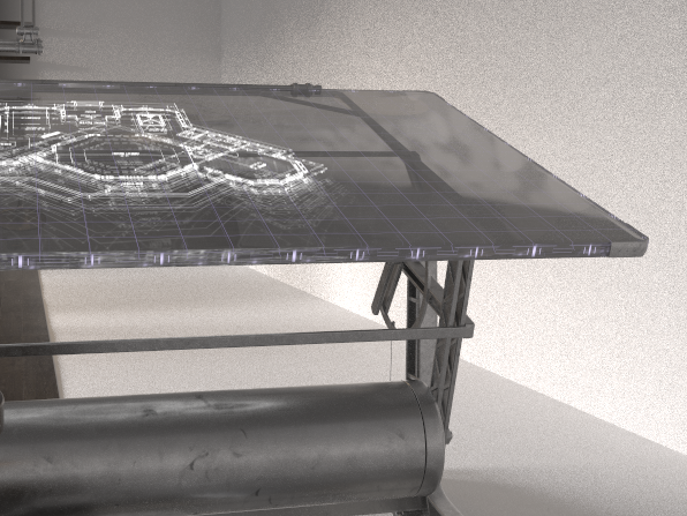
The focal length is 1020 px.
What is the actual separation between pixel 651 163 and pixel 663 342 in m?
0.48

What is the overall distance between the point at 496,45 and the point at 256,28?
12.8 feet

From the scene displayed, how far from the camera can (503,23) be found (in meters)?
3.61

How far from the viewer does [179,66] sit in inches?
334

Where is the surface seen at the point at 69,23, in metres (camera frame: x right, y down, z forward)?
(-2.24, -1.92, 8.18)

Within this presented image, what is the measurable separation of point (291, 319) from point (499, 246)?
359 centimetres

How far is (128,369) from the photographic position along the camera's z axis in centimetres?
373

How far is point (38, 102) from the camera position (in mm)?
1956

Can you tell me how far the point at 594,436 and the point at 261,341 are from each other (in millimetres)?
1556

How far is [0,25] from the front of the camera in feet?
25.7

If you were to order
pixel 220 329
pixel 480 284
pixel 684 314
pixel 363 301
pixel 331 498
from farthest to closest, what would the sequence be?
pixel 363 301, pixel 220 329, pixel 480 284, pixel 684 314, pixel 331 498

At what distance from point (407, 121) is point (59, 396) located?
1.74 metres

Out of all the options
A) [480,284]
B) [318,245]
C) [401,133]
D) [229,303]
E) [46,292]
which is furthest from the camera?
[46,292]

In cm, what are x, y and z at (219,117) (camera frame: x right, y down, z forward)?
(-24, -28, 198)

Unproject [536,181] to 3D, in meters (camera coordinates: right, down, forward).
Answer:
(0.33, -0.13, 1.80)

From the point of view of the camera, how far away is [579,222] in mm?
1621

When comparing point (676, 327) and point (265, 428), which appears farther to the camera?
point (676, 327)

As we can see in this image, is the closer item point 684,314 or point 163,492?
point 163,492

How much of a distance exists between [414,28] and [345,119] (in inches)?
97.2

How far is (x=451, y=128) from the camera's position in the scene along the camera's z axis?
2.07 metres

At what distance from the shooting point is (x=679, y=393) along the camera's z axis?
8.98 feet

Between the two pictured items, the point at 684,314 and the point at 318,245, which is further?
the point at 684,314

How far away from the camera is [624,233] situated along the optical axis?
159cm
